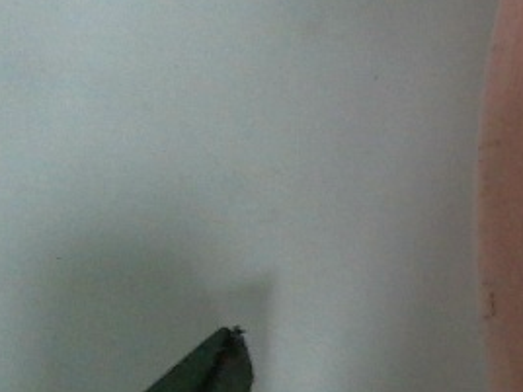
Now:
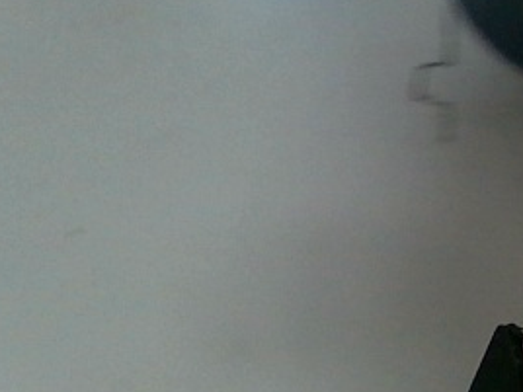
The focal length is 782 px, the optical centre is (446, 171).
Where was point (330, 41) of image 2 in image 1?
out of view
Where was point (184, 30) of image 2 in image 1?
out of view
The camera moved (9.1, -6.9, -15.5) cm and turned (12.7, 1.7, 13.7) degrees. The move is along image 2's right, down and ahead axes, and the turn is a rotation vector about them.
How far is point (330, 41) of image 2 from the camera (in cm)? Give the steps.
In image 1: out of view, so can't triangulate
Depth by eye ≈ 35.0 cm
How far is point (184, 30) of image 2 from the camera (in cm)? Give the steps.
In image 1: out of view, so can't triangulate
Depth by eye ≈ 35.1 cm
